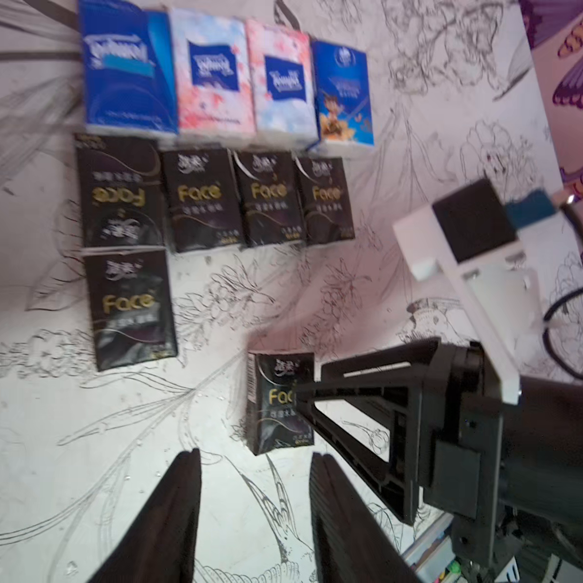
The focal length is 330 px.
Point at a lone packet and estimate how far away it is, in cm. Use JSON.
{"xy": [130, 309], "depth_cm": 18.9}
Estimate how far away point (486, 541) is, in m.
0.127
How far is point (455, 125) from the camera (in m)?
0.341
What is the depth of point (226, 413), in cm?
23.2
